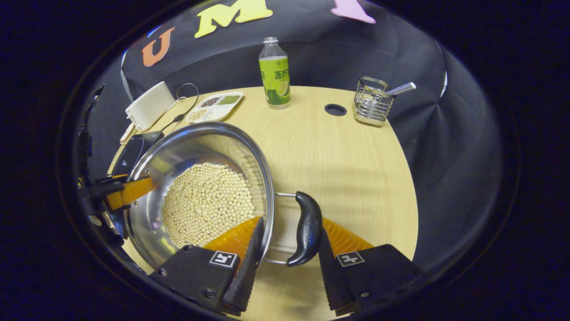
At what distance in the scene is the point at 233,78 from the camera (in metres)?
0.489

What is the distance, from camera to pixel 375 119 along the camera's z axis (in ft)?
0.840

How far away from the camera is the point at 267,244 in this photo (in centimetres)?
9.8

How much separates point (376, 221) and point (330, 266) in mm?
146

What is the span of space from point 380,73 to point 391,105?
0.332m

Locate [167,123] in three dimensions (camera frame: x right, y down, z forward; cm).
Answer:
(-43.4, -16.9, 36.7)

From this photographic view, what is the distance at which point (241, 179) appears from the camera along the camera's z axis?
20.7 cm

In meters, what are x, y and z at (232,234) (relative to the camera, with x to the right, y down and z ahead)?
(-0.044, 0.065, 0.098)

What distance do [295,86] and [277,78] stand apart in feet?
0.622

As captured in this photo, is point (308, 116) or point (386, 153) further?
point (308, 116)

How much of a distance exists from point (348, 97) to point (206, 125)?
388mm

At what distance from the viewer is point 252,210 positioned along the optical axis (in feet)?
0.588

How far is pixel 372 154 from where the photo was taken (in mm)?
232

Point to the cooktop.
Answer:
[131, 154]

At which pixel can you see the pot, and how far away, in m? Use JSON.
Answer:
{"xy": [178, 151], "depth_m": 0.199}

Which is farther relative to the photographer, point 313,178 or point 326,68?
point 326,68

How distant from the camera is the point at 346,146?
0.816ft

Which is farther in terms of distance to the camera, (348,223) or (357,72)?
(357,72)

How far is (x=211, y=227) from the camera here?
16.4 cm
